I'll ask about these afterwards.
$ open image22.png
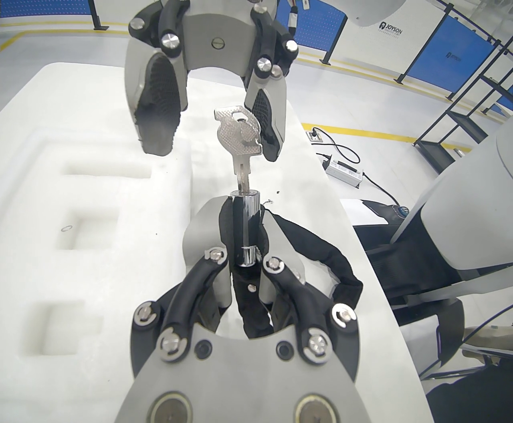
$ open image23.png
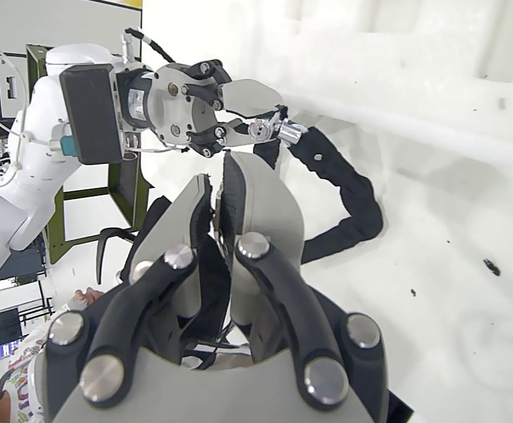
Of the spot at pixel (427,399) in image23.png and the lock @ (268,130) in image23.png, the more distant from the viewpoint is the spot at pixel (427,399) in image23.png.
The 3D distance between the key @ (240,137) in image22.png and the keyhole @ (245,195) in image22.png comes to 1.2 inches.
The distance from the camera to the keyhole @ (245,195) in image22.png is 4.3 inches.
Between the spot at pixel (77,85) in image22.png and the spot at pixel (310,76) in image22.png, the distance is 107.3 inches.
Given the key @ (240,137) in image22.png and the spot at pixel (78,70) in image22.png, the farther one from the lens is the spot at pixel (78,70) in image22.png.
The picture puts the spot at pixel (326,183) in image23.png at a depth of 13.7 inches.
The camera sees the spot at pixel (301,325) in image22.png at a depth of 2.5 inches.
